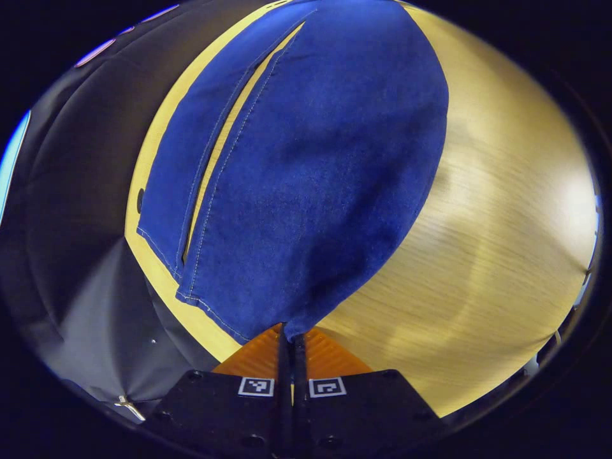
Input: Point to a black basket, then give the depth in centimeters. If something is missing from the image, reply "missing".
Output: missing
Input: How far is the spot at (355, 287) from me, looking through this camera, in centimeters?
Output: 11.7
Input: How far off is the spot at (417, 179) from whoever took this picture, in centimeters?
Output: 9.9
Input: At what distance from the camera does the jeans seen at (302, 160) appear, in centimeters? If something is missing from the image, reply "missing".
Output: 13.1
